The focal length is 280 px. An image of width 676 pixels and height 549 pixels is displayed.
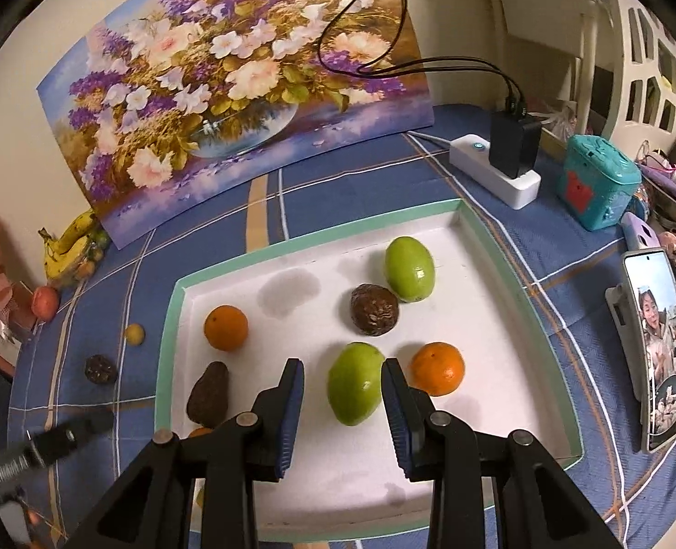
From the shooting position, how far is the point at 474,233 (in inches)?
8.64

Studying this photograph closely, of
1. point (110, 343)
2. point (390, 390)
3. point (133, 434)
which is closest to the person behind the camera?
point (390, 390)

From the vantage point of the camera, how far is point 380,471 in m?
0.144

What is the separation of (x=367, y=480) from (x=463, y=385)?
0.292 ft

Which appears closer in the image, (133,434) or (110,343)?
(133,434)

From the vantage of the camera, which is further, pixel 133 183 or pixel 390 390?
pixel 133 183

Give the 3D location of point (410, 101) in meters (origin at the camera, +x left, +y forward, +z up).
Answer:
(-0.105, 0.349, 0.258)

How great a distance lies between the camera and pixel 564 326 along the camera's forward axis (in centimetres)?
16.7

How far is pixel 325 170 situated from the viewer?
35.3 centimetres

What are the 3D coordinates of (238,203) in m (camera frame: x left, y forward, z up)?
(0.133, 0.355, 0.097)

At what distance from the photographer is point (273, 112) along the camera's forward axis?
0.335 meters

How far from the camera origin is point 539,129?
0.192 meters

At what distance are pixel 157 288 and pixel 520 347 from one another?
382 millimetres

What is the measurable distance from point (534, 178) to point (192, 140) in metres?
0.435

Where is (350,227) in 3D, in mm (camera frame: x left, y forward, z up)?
(-11, 242, 40)

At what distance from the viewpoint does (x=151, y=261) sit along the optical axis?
1.104 feet

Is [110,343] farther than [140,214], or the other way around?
[140,214]

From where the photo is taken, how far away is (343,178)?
331 mm

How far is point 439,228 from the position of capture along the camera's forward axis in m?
0.248

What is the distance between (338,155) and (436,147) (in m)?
0.137

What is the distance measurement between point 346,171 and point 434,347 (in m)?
0.256

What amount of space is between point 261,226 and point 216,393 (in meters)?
0.187

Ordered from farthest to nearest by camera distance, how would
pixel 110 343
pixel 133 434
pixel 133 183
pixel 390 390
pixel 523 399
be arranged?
pixel 133 183, pixel 110 343, pixel 133 434, pixel 523 399, pixel 390 390
